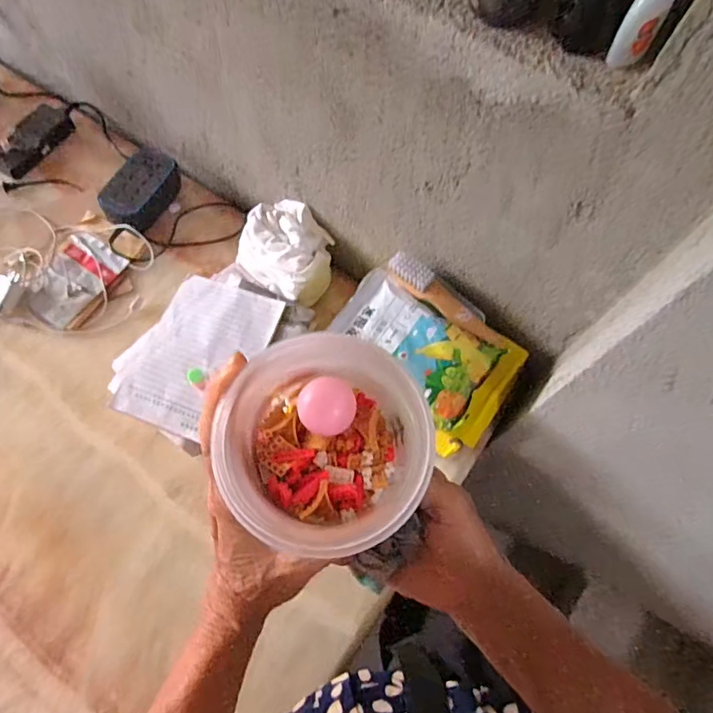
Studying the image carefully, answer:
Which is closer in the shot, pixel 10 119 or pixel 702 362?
pixel 702 362

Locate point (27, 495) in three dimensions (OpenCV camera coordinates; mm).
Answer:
(-492, 208, 738)

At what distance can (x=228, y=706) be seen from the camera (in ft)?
0.931

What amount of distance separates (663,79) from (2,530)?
0.945 metres

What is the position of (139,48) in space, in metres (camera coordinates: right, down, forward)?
(-0.353, -0.500, 0.821)

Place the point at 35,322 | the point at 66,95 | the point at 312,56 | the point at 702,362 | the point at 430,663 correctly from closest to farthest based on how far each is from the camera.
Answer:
1. the point at 430,663
2. the point at 702,362
3. the point at 312,56
4. the point at 35,322
5. the point at 66,95

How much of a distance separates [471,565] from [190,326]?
0.635 meters

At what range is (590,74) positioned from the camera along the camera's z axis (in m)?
0.469

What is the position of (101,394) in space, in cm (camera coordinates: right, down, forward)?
(-40.7, 6.0, 79.5)

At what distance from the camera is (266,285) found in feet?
2.908

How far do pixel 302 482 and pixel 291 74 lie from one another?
0.584 m

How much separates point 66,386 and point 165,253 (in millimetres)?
291

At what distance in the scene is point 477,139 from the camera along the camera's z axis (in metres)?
0.569

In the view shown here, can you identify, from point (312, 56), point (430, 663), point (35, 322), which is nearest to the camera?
point (430, 663)

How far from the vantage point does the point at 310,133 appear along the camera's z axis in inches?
28.67

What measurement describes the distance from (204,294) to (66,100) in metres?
0.608

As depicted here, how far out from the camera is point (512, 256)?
0.675 meters

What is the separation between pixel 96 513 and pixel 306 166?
1.995 ft

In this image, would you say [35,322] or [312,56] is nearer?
[312,56]

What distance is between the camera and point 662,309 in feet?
1.459

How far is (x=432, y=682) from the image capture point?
0.409 metres

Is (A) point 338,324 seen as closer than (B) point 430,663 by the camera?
No

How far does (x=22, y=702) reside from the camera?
637 millimetres
